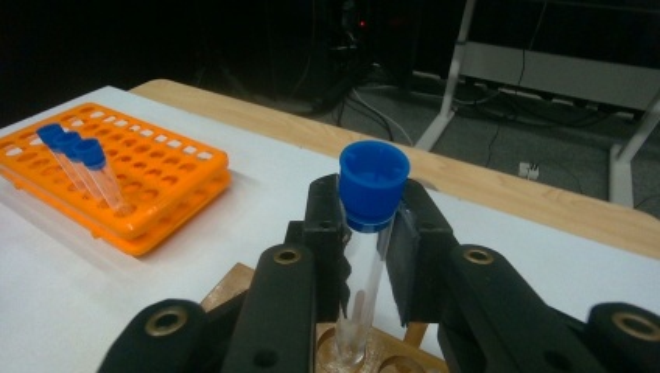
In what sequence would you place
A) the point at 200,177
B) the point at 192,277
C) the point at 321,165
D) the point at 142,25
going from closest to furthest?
the point at 192,277
the point at 200,177
the point at 321,165
the point at 142,25

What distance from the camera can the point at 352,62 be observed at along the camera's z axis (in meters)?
1.896

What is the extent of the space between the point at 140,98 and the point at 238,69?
1.149 m

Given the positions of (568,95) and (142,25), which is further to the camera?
(568,95)

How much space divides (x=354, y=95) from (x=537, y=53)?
92.2cm

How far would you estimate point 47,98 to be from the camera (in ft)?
3.367

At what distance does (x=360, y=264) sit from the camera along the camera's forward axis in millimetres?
86

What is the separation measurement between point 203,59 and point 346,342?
5.479ft

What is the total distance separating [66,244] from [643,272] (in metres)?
0.512

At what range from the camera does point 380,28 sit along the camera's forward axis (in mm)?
1938

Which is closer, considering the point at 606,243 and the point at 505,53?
the point at 606,243

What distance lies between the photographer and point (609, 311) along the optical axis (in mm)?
55

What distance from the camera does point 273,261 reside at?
0.220 ft

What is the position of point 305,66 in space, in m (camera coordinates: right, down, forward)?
(-0.107, -0.547, 1.540)

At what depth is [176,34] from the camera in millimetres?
1431

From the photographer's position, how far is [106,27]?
3.777 feet

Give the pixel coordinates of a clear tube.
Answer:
(366,257)

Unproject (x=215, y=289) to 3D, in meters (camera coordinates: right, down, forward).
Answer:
(-0.060, 0.055, 0.179)
